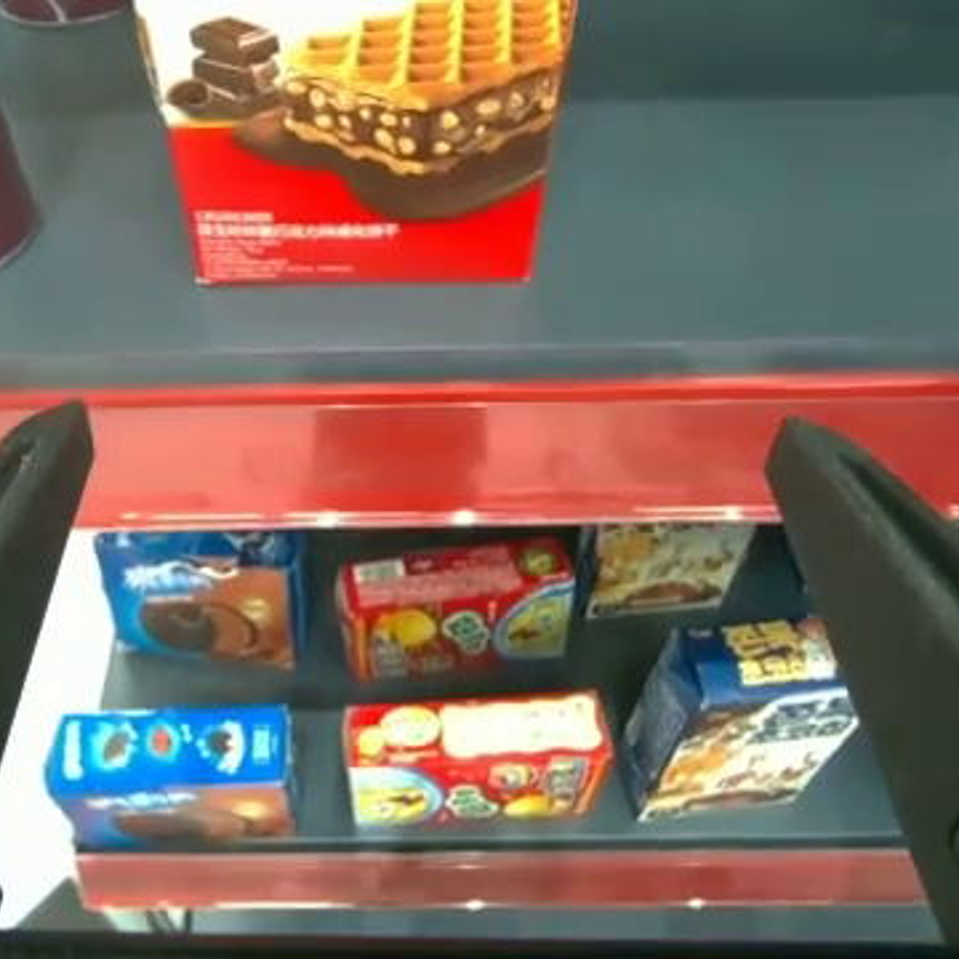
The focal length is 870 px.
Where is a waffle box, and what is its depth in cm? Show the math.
Pixel: (355, 107)
Opposite edges: (171, 141), (550, 141)
Apparent size = 550 − 171 = 379 px
Real size ≈ 9.6 cm
Distance = focal length × real size ÷ apparent size = 870 × 9.6 ÷ 379 = 22.0 cm
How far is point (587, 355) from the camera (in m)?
0.229
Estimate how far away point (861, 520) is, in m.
0.102
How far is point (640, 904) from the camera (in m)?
0.540
